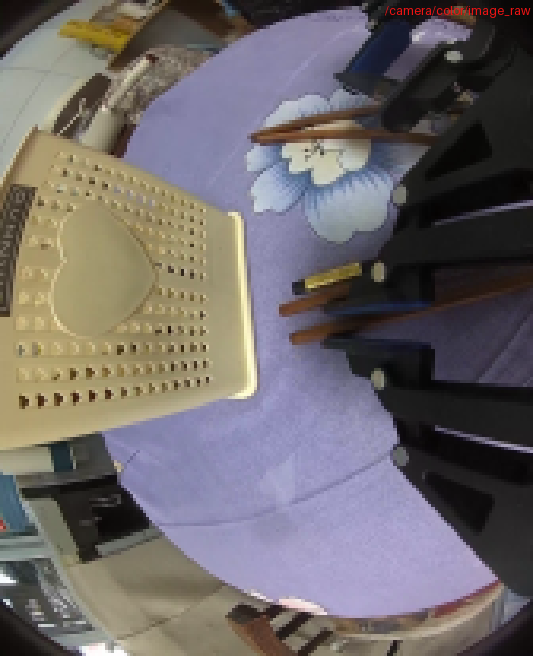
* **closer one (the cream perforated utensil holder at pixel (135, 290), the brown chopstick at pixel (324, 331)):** The cream perforated utensil holder
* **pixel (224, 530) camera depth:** 175 mm
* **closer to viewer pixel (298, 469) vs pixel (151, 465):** Pixel (298, 469)
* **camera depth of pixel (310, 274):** 139 mm
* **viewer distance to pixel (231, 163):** 180 mm
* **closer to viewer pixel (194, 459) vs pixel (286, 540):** Pixel (286, 540)
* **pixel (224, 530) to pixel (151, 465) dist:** 120 mm
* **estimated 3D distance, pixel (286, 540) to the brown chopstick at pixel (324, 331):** 158 mm
